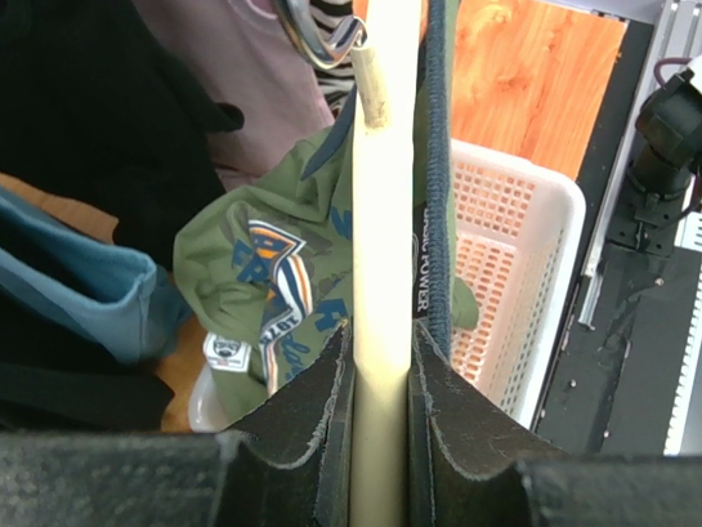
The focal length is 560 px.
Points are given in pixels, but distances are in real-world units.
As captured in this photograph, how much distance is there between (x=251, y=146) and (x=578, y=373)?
0.399m

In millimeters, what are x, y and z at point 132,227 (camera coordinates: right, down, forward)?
(-226, -37, 590)

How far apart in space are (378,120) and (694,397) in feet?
1.784

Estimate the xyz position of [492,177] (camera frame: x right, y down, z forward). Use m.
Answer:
(0.142, -0.086, 0.549)

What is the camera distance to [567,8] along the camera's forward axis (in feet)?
2.483

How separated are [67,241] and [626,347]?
0.503 m

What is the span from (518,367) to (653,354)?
0.549 ft

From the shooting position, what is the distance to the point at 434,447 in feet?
0.240

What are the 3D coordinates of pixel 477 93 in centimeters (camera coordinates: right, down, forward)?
(16.3, -21.8, 70.5)

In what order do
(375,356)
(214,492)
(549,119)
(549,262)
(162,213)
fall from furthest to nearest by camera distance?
(549,119)
(162,213)
(549,262)
(375,356)
(214,492)

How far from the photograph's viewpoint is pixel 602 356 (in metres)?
0.546

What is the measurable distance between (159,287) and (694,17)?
0.766m

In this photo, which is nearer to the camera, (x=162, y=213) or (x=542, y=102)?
(x=162, y=213)

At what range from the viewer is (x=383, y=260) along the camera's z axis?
0.112 meters

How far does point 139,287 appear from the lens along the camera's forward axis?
0.342m

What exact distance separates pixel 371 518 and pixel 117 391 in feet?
1.138

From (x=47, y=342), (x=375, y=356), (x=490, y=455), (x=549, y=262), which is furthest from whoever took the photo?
(x=549, y=262)

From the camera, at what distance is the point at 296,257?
424 millimetres

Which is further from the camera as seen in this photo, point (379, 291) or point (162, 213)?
point (162, 213)

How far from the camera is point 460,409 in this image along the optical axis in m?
0.086

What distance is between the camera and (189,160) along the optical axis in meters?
0.465

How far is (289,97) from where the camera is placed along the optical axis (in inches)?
19.72

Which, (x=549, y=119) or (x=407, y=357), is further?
(x=549, y=119)
